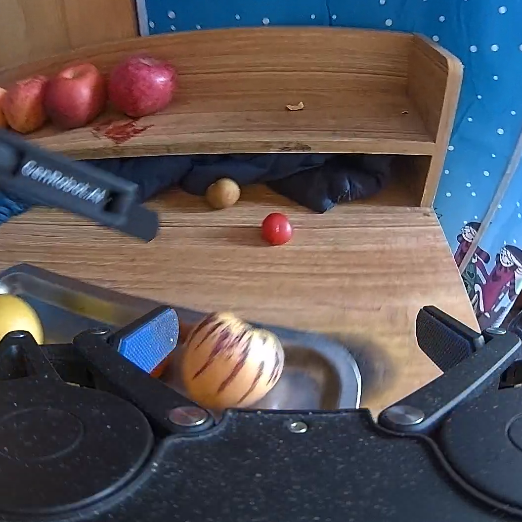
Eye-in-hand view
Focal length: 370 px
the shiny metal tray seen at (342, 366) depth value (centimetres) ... 20
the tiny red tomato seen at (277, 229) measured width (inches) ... 1
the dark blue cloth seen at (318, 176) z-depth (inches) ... 13
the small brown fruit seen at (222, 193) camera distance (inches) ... 12
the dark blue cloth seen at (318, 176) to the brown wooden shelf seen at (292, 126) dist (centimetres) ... 5
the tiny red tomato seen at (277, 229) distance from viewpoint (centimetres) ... 29
